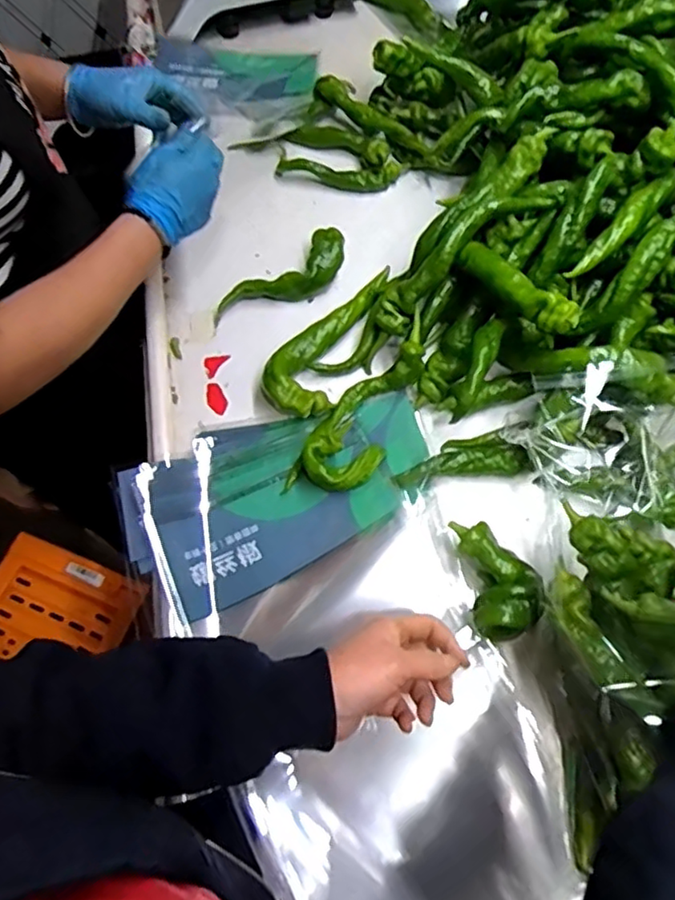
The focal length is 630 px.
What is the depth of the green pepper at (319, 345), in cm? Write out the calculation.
Opposite edges: (384, 269), (317, 414)
Real span ≈ 17.9 cm
Span in the image = sqrt((384 - 317)^2 + (414 - 269)^2) = 160 px
Distance = focal length * real span / span in the image = 630 * 17.9 / 160 = 70.5 cm
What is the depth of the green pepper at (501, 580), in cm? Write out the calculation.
Opposite edges: (481, 521), (510, 639)
Real span ≈ 11.2 cm
Span in the image = sqrt((510 - 481)^2 + (639 - 521)^2) = 122 px
Distance = focal length * real span / span in the image = 630 * 11.2 / 122 = 57.8 cm
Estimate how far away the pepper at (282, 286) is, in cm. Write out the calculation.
Opposite edges: (215, 325), (344, 237)
Real span ≈ 18.5 cm
Span in the image = sqrt((344 - 215)^2 + (325 - 237)^2) = 156 px
Distance = focal length * real span / span in the image = 630 * 18.5 / 156 = 74.7 cm
